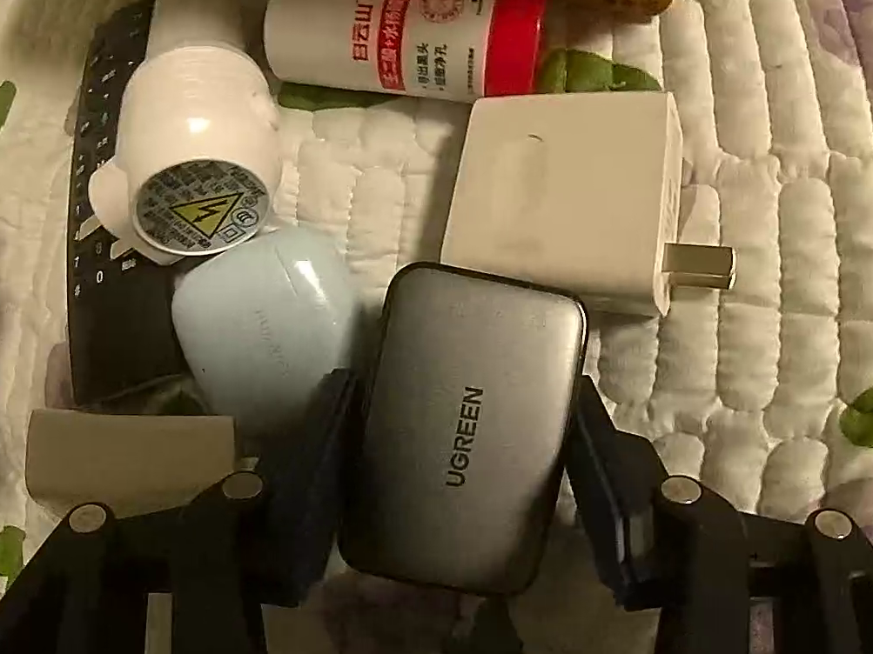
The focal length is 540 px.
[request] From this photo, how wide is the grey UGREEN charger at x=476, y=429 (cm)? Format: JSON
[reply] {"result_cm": 4}
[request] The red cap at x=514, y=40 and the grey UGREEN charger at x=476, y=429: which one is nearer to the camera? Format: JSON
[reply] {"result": "grey UGREEN charger"}
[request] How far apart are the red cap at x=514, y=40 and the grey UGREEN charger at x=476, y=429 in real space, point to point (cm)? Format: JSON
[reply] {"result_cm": 9}
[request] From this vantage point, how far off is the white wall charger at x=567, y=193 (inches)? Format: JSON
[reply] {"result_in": 4}
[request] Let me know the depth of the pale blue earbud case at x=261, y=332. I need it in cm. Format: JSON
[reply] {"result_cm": 12}
